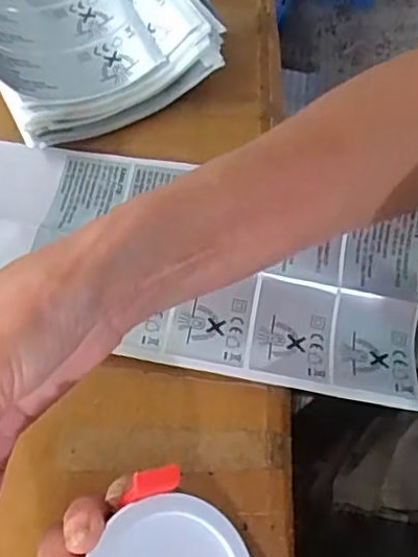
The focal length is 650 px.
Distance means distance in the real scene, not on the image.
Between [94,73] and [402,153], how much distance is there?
0.20 meters

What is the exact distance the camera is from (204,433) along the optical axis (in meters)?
0.32

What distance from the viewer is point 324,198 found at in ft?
0.96

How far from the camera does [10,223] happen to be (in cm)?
35.6

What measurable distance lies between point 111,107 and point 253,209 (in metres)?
0.16

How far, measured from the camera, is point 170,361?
0.33m

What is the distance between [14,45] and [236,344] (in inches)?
9.06

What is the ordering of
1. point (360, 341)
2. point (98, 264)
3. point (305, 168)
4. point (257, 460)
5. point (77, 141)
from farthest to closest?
point (77, 141) > point (360, 341) > point (257, 460) > point (305, 168) > point (98, 264)

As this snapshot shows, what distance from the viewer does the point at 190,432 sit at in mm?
316

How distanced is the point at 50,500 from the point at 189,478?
0.218 feet

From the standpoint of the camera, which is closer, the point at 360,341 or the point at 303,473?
the point at 360,341

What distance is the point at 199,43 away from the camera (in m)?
0.40

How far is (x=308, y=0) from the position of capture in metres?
1.67

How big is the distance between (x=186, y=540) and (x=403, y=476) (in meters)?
0.17

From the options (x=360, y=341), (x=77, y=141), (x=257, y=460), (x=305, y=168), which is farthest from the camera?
(x=77, y=141)

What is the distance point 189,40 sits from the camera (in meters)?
0.40

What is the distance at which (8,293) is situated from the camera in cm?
22.1

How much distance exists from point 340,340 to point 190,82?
0.18 m

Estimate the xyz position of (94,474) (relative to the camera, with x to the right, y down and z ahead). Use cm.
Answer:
(-5.5, 9.4, 30.3)

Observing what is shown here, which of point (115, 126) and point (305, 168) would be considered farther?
point (115, 126)

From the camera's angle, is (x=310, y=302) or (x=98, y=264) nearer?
(x=98, y=264)

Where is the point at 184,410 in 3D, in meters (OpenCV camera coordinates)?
(-0.013, 0.066, 0.321)

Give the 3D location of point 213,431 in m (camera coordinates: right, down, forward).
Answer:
(0.002, 0.075, 0.317)
